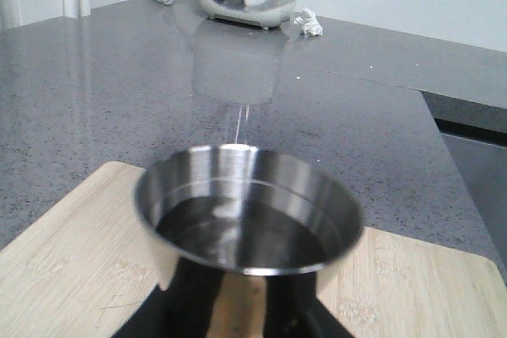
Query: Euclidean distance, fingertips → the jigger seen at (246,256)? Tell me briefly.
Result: Around 1.5cm to the jigger seen at (246,256).
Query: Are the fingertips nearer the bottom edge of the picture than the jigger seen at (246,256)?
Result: Yes.
